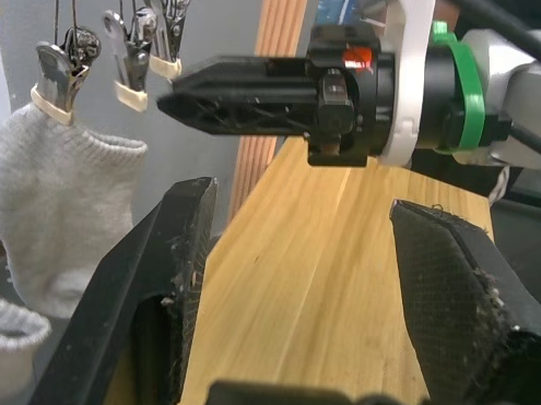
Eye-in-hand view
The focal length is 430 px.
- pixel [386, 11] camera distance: 0.158 metres
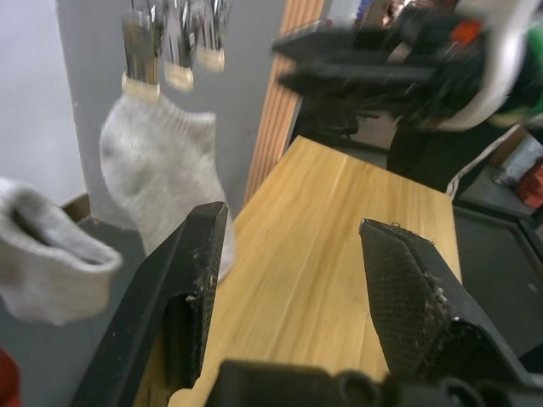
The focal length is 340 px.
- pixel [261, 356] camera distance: 0.317 metres
